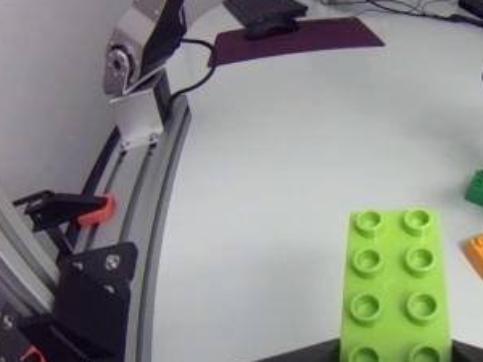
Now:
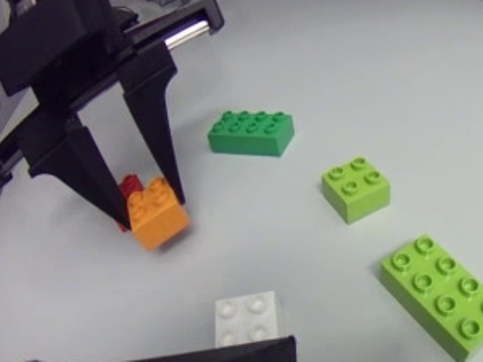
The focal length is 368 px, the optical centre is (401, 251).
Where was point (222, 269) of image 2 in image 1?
out of view
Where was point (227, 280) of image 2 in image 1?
out of view
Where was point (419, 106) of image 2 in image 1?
out of view
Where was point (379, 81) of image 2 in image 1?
out of view
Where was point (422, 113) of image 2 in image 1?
out of view
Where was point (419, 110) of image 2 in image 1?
out of view
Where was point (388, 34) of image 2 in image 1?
out of view
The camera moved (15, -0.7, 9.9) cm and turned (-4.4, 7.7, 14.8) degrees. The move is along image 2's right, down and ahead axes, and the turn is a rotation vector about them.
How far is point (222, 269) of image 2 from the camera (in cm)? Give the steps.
Same point in image 1: out of view, so can't triangulate
Estimated depth ≈ 19.8 cm
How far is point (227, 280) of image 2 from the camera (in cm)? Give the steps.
Same point in image 1: out of view, so can't triangulate
Estimated depth ≈ 19.4 cm
